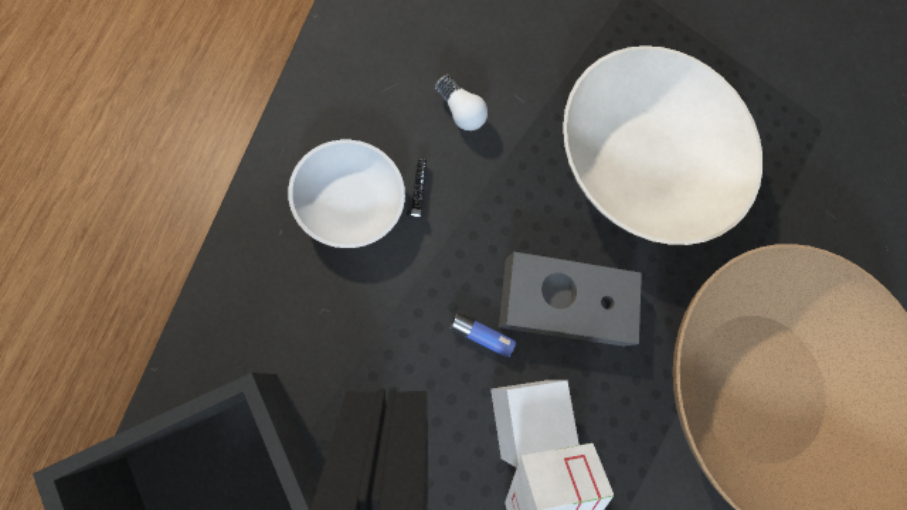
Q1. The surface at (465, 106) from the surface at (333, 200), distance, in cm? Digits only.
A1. 13.0

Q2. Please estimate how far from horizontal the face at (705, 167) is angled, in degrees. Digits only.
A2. 32

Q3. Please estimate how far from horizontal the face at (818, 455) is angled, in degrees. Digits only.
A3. 36

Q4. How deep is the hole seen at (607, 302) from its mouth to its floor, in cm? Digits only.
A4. 1.4

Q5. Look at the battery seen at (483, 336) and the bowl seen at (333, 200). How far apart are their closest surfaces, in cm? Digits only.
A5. 8.1

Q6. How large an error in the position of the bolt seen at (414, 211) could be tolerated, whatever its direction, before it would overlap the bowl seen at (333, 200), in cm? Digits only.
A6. 1.0

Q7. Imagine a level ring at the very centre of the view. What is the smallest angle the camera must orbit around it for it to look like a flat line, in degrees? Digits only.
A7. 74

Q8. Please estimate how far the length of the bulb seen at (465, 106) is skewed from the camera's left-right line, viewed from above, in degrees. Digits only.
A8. 47

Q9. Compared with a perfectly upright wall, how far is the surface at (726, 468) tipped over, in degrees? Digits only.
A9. 49

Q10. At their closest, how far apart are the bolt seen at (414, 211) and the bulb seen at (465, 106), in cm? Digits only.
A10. 4.1

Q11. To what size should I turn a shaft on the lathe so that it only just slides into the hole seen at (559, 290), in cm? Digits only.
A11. 2.8

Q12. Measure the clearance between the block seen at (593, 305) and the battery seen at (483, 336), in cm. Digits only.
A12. 0.5

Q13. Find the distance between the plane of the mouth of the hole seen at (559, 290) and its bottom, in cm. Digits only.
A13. 1.1

